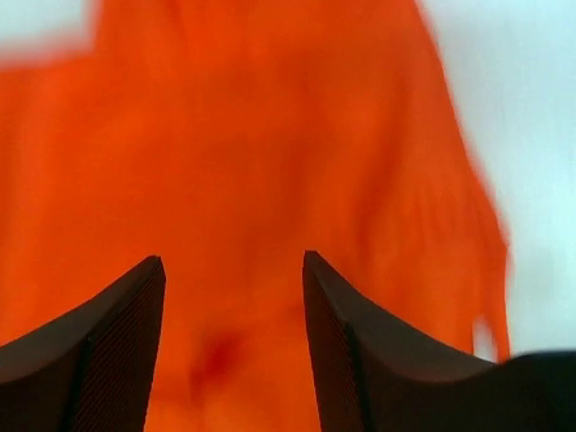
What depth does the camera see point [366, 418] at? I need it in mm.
84 millimetres.
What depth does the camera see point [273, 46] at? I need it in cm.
26.9 centimetres.
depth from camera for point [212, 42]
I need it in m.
0.278 metres.
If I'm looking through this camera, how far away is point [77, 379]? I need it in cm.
8.3 centimetres.
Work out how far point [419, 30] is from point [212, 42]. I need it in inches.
4.3 inches.
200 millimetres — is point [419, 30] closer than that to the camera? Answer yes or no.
No.
